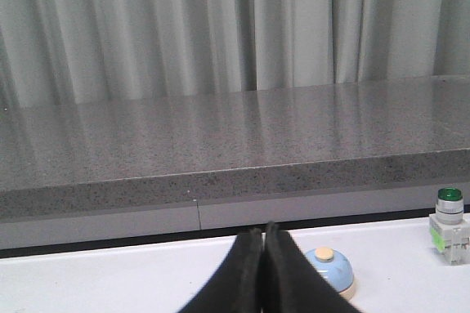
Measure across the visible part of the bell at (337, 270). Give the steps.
Actual size ≈ 5.1 cm
Opposite edges: (315, 248), (352, 285)
Size in the image = √((352 − 315)² + (285 − 248)²) = 52 px
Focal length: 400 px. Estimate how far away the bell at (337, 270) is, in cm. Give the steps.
Distance from the camera = focal length × actual size / size in the image = 400 × 5.1 / 52 = 39.2 cm
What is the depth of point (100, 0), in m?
1.050
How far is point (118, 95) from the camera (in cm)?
114.5
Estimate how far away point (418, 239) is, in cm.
50.4
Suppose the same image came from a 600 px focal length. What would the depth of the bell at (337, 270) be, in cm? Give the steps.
Distance from the camera = focal length × actual size / size in the image = 600 × 5.1 / 52 = 58.8 cm
